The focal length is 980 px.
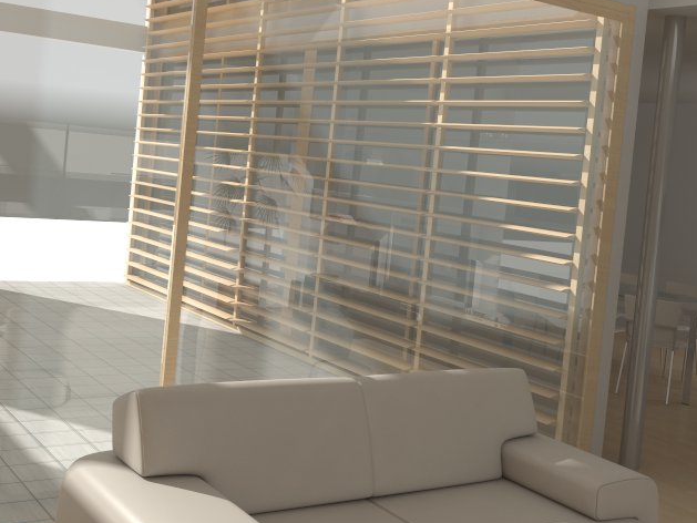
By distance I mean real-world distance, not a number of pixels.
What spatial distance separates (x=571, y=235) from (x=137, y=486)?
306 centimetres

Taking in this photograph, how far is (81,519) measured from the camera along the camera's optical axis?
10.7ft

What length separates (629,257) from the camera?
11825 millimetres

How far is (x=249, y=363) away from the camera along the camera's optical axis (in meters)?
4.43

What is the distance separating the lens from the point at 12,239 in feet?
12.5

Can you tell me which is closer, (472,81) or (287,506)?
(287,506)

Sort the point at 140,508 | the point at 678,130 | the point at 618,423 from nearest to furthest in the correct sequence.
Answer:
1. the point at 140,508
2. the point at 618,423
3. the point at 678,130

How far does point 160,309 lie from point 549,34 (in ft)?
8.29

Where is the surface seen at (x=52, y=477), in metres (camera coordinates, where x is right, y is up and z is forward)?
(-1.18, -0.86, 4.04)

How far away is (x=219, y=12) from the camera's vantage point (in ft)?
13.5

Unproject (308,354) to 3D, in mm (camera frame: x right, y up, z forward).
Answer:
(-184, -426, 4590)

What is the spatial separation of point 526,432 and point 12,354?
6.90 feet

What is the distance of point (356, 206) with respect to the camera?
463 cm

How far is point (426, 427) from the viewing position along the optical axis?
3.88m

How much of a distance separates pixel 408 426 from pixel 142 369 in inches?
45.8

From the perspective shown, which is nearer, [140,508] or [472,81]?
[140,508]

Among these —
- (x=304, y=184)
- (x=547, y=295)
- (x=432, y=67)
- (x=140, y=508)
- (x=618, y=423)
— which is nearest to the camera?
(x=140, y=508)

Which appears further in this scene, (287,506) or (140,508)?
(287,506)

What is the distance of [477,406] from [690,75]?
218 inches

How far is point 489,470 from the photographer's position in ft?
13.2

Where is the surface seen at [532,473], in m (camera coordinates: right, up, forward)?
(0.73, -0.84, 3.94)

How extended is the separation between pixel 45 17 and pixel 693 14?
367cm

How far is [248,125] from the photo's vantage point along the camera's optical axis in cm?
426
